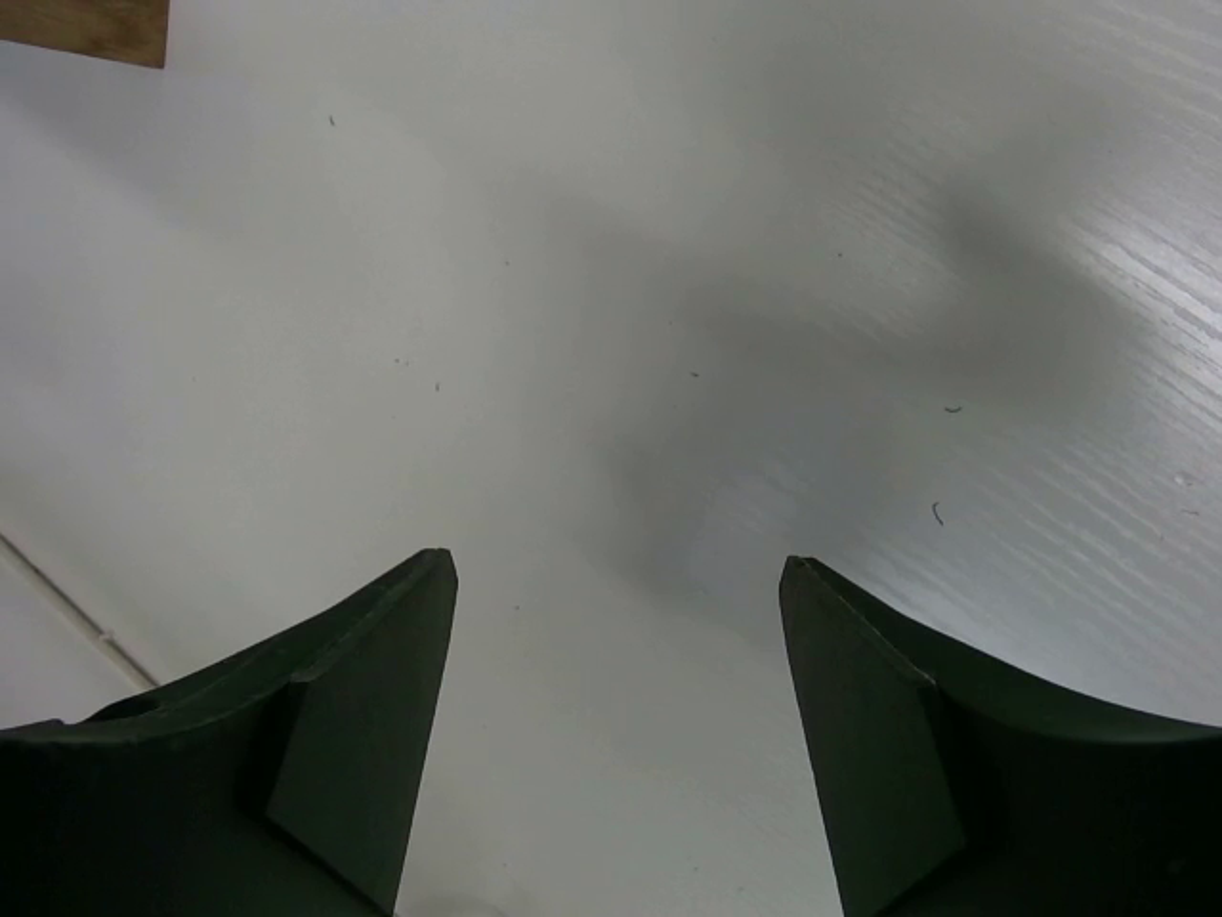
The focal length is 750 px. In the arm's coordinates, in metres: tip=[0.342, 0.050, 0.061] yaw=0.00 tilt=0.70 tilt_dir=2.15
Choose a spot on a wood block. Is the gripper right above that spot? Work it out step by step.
Wood block: at (117, 29)
Going straight down, the gripper lands at: (727, 474)
Gap right in the picture ≈ -0.208 m
Gap up in the picture ≈ 0.134 m
Picture right, in the arm's axes = (cos(yaw), sin(yaw)) = (cos(0.00), sin(0.00)) = (1.000, 0.000)
Picture up, in the arm's axes = (-sin(yaw), cos(yaw)) = (0.000, 1.000)
Move = gap right * picture right + gap up * picture up = -0.208 * (1.000, 0.000) + 0.134 * (0.000, 1.000) = (-0.208, 0.134) m
Goal = tip + move = (0.342, 0.050) + (-0.208, 0.134) = (0.134, 0.184) m
Length of the move = sqrt((-0.208)^2 + 0.134^2) = 0.247 m
Lined up (within 0.02 m)? 0.247 >= 0.02, so no
